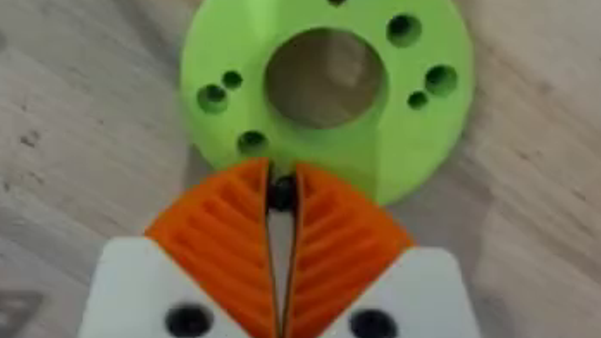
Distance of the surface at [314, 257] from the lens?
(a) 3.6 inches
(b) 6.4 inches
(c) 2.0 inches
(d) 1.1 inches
b
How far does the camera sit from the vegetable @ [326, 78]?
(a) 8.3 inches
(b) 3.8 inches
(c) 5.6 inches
a
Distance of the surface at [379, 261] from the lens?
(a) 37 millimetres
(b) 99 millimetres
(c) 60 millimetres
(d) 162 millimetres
d
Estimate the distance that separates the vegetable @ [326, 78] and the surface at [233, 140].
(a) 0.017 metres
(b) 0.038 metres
b
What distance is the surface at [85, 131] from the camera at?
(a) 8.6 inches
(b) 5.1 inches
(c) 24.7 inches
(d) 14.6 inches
a
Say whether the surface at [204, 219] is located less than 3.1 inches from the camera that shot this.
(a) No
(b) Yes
a
